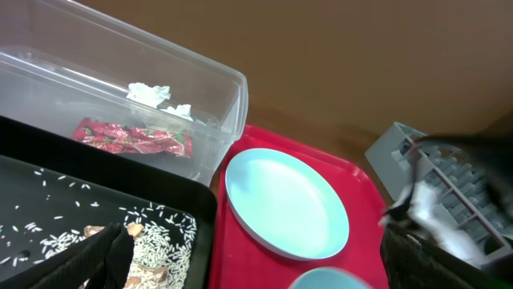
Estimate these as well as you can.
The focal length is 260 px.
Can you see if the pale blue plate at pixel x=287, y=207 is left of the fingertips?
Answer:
no
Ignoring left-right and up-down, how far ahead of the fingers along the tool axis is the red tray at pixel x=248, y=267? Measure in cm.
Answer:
about 11.5cm
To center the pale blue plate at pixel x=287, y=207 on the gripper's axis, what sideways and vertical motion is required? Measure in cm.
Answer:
right by 4.3cm / down by 16.4cm
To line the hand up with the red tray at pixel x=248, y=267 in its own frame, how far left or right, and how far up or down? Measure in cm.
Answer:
left by 0.8cm / down by 16.0cm
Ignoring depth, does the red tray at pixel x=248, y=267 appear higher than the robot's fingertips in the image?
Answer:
no
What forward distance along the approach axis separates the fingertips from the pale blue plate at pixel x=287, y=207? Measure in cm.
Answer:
about 21.6cm
